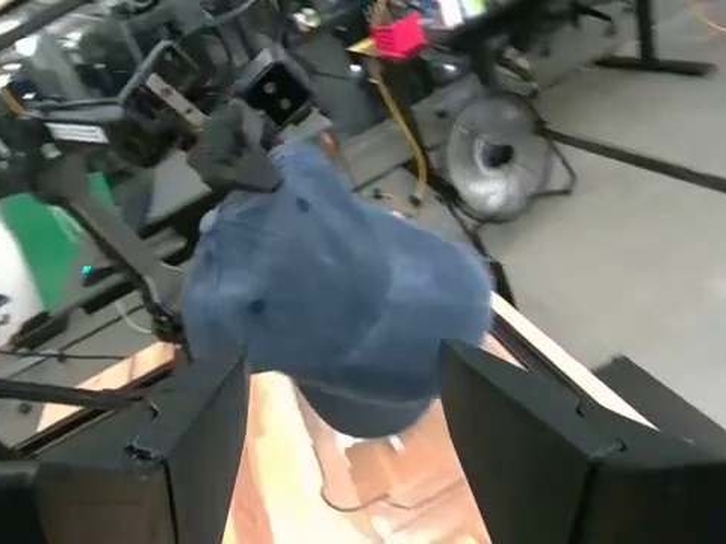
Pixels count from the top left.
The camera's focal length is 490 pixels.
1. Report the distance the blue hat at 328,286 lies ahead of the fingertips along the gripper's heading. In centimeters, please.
approximately 18.3 centimetres
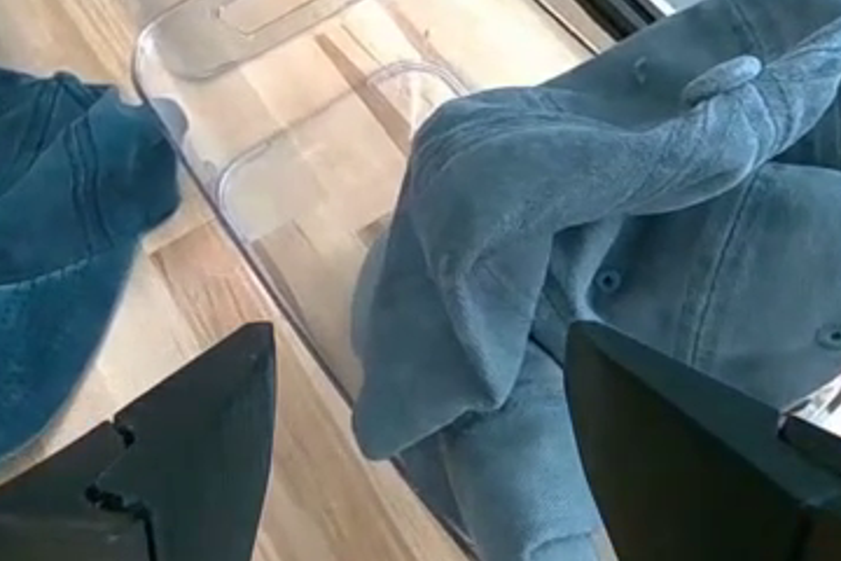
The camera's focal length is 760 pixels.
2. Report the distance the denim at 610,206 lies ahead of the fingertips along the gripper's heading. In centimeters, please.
approximately 5.7 centimetres
